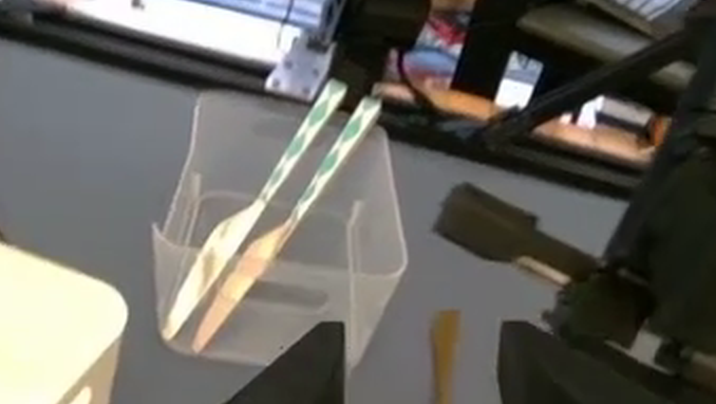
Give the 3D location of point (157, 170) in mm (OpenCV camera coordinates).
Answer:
(-159, -25, 544)

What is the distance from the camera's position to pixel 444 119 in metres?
0.706

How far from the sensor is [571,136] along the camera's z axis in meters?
0.778

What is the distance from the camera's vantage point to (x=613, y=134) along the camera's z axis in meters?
0.830

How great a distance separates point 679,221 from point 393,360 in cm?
23.8

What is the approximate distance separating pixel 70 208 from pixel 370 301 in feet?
0.786

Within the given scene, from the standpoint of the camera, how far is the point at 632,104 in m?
0.900

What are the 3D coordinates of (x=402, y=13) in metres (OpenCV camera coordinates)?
(0.039, -0.168, 0.618)

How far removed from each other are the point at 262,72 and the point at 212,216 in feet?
0.849

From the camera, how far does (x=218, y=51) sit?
733mm

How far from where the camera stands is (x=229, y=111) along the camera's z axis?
0.501 m

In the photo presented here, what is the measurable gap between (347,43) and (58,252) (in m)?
0.346

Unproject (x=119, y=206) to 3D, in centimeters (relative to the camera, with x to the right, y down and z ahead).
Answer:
(-17.2, 0.3, 49.2)

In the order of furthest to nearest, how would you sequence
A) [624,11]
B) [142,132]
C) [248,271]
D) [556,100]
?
[624,11]
[556,100]
[142,132]
[248,271]

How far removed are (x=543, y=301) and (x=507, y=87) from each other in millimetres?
675

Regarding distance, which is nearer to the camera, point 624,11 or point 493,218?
point 493,218

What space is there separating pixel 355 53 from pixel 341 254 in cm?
24.5

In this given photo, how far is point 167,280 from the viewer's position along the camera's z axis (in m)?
0.360

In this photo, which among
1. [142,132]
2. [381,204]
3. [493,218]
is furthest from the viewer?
[142,132]

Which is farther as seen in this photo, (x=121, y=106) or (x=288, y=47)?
(x=288, y=47)

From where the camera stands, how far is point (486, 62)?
41.49 inches

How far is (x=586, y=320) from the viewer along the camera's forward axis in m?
0.233

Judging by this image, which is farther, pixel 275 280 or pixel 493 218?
pixel 275 280
